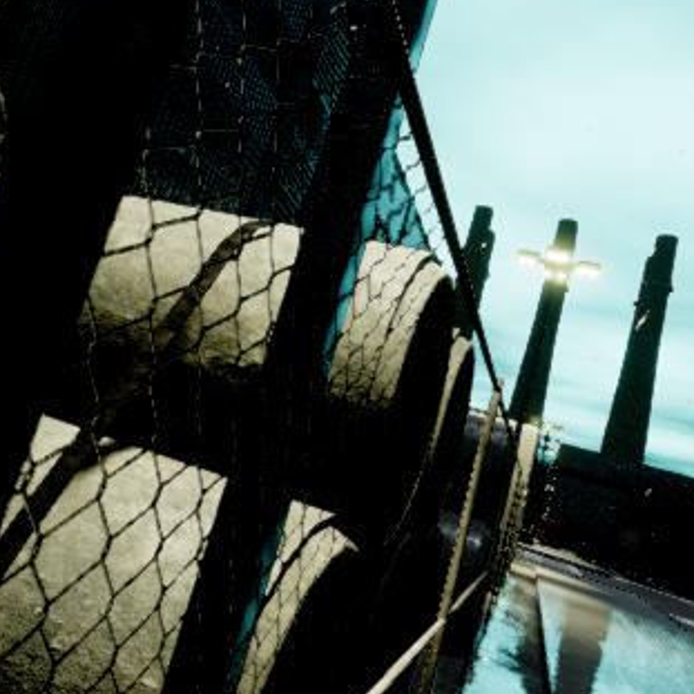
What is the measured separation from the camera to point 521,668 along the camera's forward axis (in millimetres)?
12198

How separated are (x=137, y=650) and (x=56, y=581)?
50 centimetres

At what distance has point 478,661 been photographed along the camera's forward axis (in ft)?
37.3

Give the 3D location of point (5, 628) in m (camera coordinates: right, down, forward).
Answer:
(-1.44, 1.16, 2.97)

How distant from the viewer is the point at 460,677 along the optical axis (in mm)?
9282

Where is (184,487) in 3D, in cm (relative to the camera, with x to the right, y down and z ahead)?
(-83, 69, 358)

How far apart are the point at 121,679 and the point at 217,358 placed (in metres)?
1.79

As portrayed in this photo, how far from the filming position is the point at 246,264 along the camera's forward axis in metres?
4.35

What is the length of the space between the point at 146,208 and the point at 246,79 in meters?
13.3

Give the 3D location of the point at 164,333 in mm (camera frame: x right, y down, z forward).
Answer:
(-1051, -89, 3971)

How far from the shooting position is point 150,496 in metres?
3.46

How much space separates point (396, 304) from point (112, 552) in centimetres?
195

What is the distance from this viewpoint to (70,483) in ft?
11.4

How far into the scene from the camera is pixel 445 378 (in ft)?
18.5

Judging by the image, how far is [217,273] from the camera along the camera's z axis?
4286mm

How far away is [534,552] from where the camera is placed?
182 ft
